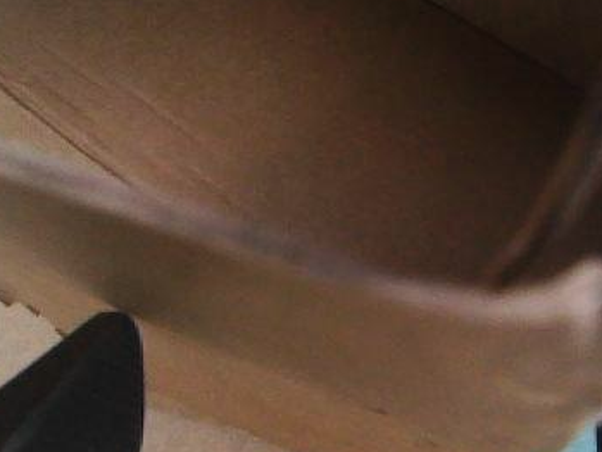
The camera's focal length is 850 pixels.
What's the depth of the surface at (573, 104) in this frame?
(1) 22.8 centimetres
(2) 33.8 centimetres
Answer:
1
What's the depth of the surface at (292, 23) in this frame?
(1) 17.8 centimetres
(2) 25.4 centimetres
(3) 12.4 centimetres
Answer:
2
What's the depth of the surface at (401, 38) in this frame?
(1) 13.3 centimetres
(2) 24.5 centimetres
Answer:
2
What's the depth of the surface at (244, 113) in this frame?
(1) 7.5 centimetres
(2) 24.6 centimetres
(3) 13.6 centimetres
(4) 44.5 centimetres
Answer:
2
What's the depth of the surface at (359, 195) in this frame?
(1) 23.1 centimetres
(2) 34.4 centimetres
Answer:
1
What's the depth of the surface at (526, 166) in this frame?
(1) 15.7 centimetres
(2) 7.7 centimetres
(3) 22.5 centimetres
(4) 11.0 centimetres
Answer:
3
